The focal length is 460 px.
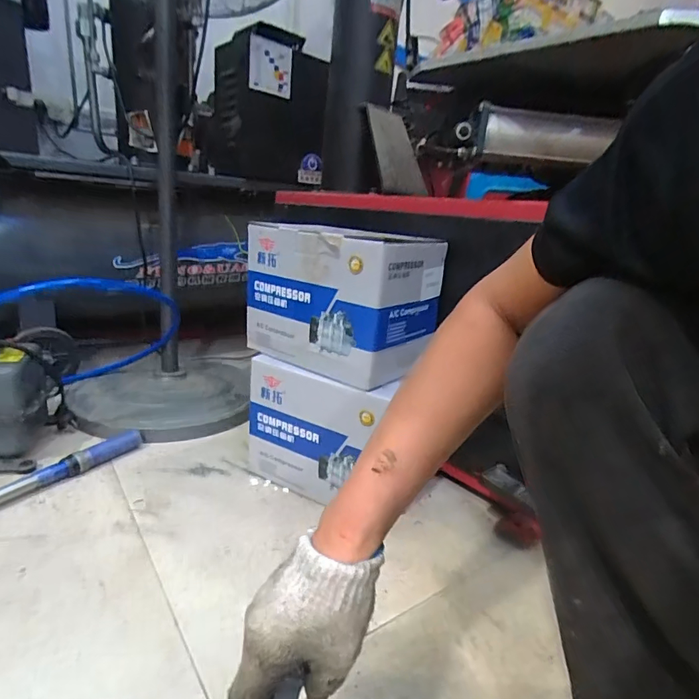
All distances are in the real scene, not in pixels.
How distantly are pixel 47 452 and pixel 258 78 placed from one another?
3.246 ft

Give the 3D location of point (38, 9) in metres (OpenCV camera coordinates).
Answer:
(-0.715, -0.781, 1.051)

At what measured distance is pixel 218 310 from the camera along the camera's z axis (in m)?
1.596

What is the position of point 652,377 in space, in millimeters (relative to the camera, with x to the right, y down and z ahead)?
(162, 15, 244)

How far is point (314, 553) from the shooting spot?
31.9 centimetres

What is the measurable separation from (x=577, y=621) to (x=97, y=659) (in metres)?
0.474

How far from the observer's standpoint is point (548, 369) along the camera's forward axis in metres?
0.274

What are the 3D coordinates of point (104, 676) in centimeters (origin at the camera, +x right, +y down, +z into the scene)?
(-24.8, 33.1, 46.3)

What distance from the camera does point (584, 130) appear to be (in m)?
0.707

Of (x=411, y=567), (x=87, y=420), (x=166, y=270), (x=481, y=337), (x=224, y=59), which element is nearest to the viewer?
(x=481, y=337)

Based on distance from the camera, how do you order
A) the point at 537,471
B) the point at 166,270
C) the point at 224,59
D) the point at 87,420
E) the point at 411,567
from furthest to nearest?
1. the point at 224,59
2. the point at 166,270
3. the point at 87,420
4. the point at 411,567
5. the point at 537,471

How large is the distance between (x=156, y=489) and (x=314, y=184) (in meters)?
0.952

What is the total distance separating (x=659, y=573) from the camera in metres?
0.260

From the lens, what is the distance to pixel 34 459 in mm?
796

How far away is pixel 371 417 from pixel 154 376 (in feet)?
2.036

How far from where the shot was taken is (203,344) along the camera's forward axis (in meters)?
1.672

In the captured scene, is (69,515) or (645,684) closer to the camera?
(645,684)

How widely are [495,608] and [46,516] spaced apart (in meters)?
0.647

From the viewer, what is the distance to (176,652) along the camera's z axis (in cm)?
49.5

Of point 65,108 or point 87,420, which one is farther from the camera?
point 65,108

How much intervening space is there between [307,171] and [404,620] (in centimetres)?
116.9

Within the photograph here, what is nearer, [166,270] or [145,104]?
[145,104]

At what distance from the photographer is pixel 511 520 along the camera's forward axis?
0.725 metres
